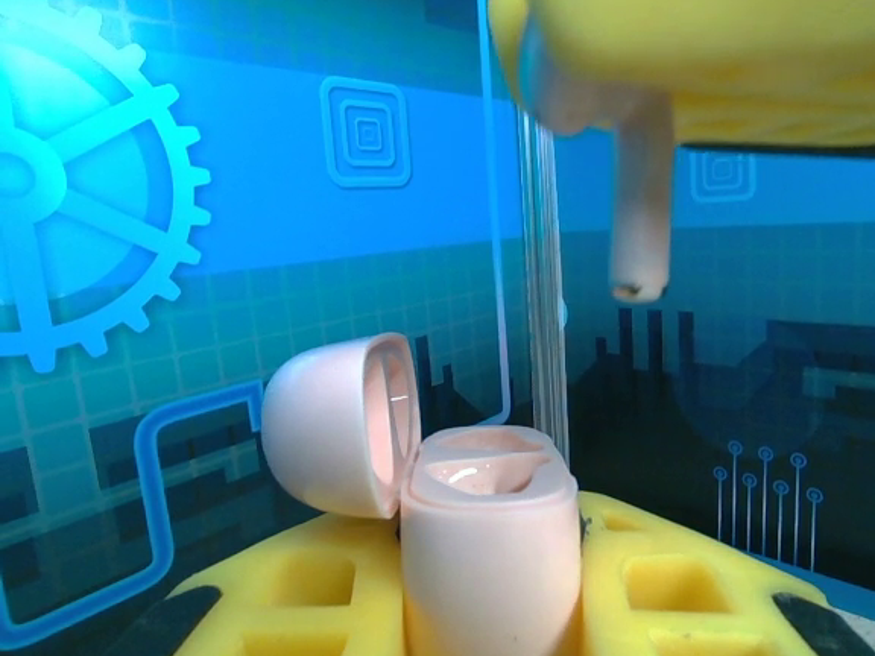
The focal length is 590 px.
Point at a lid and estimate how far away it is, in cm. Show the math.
Pixel: (342, 425)
Edge pixels: (341, 343), (341, 514)
Span in pixels = 514 - 343 = 171 px
True span ≈ 2.1 cm
Distance from the camera = focal length · true span / span in pixels = 590 · 2.1 / 171 = 7.2 cm
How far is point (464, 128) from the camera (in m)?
0.761
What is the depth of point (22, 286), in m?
0.432
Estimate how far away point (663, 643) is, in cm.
5.8
